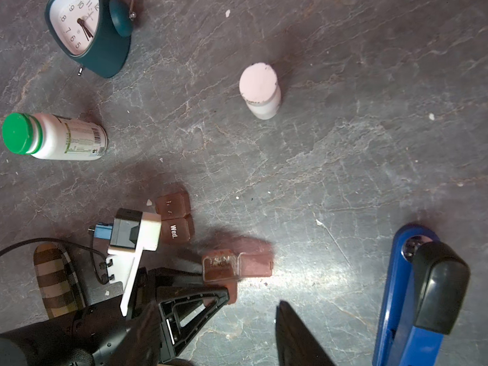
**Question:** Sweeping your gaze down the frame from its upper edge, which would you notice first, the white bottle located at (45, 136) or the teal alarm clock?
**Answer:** the teal alarm clock

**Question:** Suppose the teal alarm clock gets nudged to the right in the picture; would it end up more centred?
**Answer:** yes

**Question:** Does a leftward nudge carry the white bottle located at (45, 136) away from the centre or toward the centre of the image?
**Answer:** away from the centre

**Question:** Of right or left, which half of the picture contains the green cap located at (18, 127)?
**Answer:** left

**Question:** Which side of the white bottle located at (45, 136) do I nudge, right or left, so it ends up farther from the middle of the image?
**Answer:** right

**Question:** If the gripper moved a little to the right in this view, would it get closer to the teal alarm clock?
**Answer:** no

